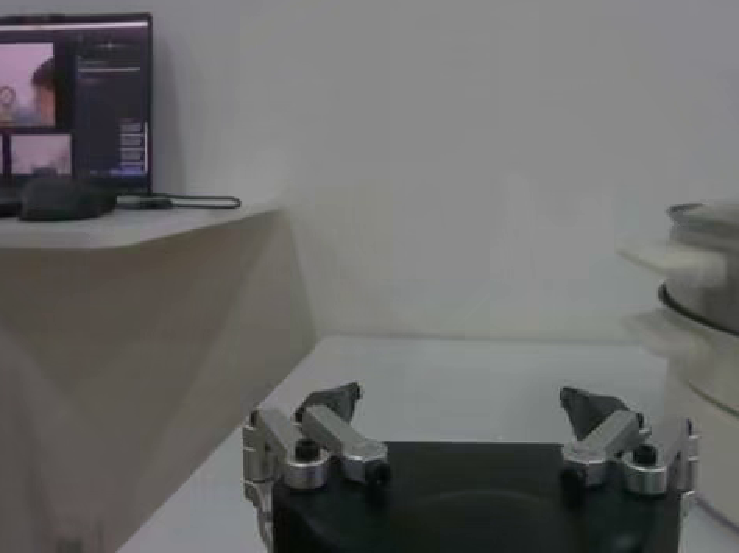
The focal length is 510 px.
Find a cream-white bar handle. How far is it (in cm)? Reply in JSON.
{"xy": [694, 267], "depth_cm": 35.6}
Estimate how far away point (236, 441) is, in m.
0.505
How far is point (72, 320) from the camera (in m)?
0.838
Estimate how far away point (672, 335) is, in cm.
38.7
